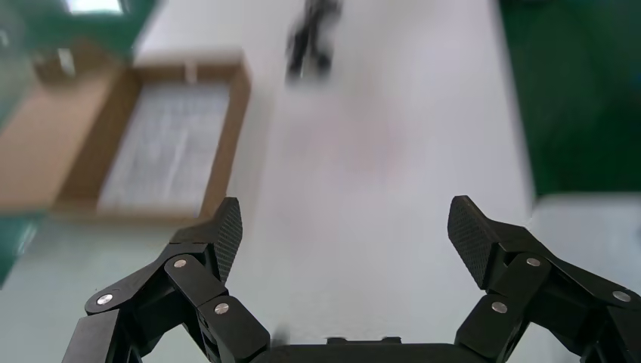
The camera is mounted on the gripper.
Q: Which is the far one, the spot at pixel column 110, row 331 or the spot at pixel column 123, row 261?
A: The spot at pixel column 123, row 261.
Q: Give me the range from the camera to the spot at pixel column 88, row 271. [inches]
A: 14.8 inches.
Q: Work out how far the spot at pixel column 325, row 279 is from the camera's viewpoint. [inches]
A: 13.6 inches.
Q: Could you estimate how far the spot at pixel column 431, row 153 is from the camera? [inches]
A: 15.4 inches.
Q: Estimate the distance that separates the spot at pixel column 110, row 331 and the spot at pixel column 88, row 271. [inches]
A: 14.6 inches.
